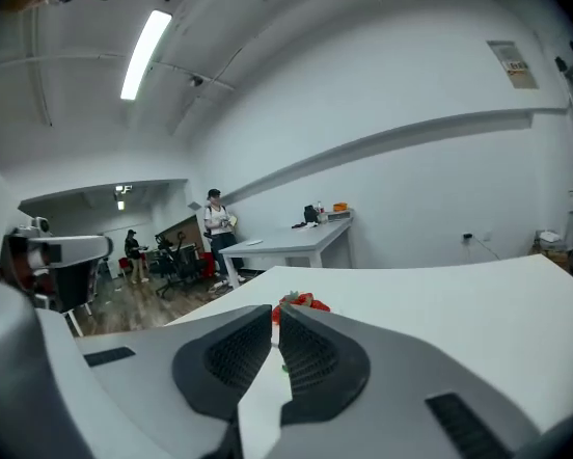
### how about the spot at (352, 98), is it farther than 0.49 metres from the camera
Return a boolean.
True

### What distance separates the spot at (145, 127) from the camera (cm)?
Roughly 200.9 centimetres from the viewpoint.

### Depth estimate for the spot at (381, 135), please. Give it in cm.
It's about 123.5 centimetres away.

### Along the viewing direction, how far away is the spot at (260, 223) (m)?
The spot at (260, 223) sits about 2.366 metres away.

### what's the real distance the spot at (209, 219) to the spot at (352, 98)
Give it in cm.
Around 233.9 centimetres, point to point.

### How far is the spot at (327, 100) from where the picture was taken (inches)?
52.0 inches, roughly.

